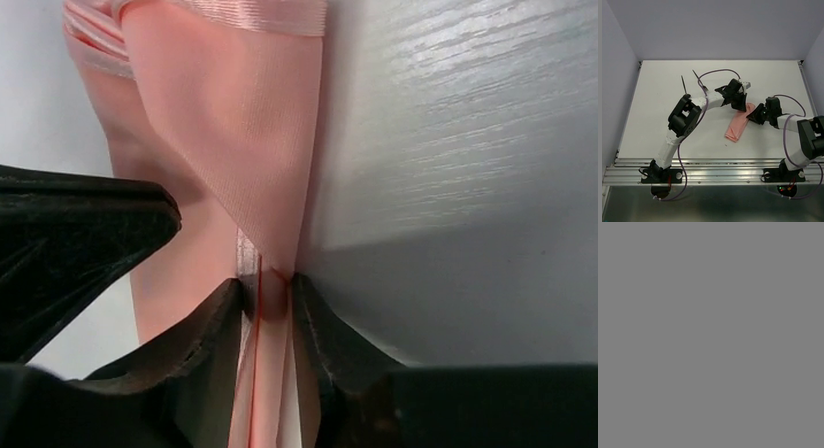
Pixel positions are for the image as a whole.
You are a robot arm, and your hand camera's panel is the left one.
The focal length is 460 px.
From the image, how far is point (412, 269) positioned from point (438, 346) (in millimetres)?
23

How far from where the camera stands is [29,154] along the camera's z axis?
0.258 metres

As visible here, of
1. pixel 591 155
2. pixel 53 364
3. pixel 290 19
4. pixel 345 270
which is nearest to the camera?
pixel 591 155

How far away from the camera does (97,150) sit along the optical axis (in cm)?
20.4

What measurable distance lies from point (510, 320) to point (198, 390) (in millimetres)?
74

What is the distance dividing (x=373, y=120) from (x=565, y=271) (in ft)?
0.177

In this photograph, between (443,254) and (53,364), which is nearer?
(443,254)

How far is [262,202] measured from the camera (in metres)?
0.126

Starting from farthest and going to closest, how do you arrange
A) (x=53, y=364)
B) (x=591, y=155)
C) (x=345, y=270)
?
(x=53, y=364), (x=345, y=270), (x=591, y=155)

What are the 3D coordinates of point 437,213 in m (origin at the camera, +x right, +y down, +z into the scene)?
(0.033, -0.002, 0.111)

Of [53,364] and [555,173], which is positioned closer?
[555,173]

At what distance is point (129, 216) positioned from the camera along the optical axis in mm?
132

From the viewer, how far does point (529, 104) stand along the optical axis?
0.293 ft

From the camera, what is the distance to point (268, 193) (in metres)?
0.125

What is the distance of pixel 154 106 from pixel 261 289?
2.41 inches

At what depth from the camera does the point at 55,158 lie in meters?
0.237

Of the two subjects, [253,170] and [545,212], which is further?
[253,170]

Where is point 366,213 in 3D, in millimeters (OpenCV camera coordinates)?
(18, -3, 124)

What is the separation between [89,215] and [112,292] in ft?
0.478

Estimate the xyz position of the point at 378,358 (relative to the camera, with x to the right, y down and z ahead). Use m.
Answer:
(0.014, 0.024, 0.082)

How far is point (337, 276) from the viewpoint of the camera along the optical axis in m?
0.140

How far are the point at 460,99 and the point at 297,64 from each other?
0.129ft

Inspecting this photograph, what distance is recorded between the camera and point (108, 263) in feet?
0.445
